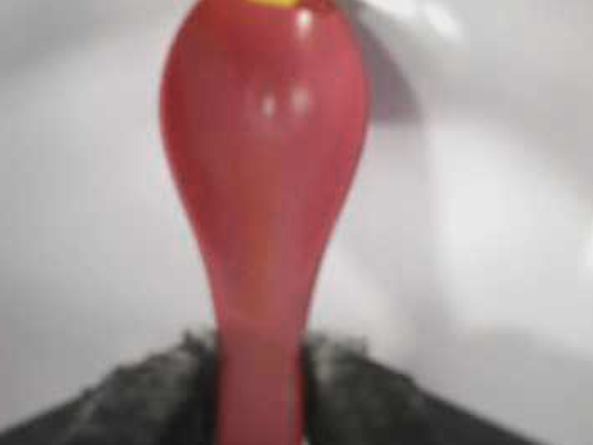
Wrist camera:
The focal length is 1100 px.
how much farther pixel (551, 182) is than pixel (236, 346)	1.1 inches
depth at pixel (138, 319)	8.4 inches
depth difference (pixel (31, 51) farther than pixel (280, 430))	2.2 inches
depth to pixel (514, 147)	7.8 inches
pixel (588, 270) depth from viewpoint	7.0 inches
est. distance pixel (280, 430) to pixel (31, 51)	3.8 inches
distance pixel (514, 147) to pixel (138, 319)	3.1 inches
